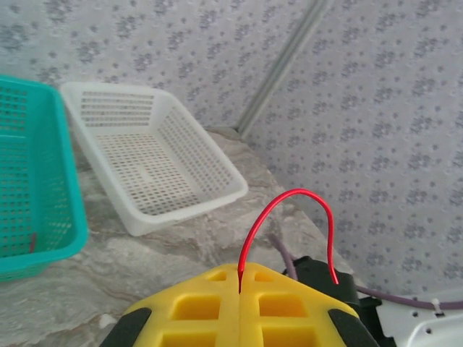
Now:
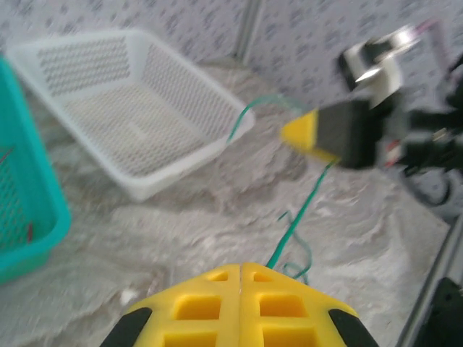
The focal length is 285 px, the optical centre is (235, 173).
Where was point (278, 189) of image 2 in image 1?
[253, 253]
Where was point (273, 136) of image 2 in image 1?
[257, 205]
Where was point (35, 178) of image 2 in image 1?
[58, 195]
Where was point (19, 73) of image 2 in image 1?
[67, 105]
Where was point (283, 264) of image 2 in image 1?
hidden
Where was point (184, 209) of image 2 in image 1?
[171, 252]
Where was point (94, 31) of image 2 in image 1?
[132, 85]
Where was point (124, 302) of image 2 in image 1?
[102, 326]
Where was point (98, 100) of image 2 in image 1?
[116, 140]
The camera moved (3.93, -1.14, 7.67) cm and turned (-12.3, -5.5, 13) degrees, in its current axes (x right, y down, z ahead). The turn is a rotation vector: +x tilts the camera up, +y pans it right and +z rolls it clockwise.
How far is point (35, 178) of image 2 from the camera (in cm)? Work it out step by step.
Match in image 1: (58, 195)
Lens distortion: small
Without the rotation = (58, 195) rotated by (12.3, 5.5, -13) degrees = (97, 169)
Shift in x = 97 - 35 = 62 px
Pixels from centre = 97 - 235 = -138 px
Depth = (focal length * move right - pixels from centre * move ahead) / shift = (285 * 3.93 - (-138) * 7.67) / 62 = (1120.05 - (-1058.46)) / 62 = 2178.51 / 62 = 35.1 cm
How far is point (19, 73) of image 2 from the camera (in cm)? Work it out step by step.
Match in image 1: (67, 105)
Lens distortion: small
Without the rotation = (67, 105) rotated by (12.3, 5.5, -13) degrees = (75, 80)
Shift in x = 75 - 19 = 56 px
Pixels from centre = 75 - 235 = -160 px
Depth = (focal length * move right - pixels from centre * move ahead) / shift = (285 * 3.93 - (-160) * 7.67) / 56 = (1120.05 - (-1227.2)) / 56 = 2347.25 / 56 = 41.9 cm
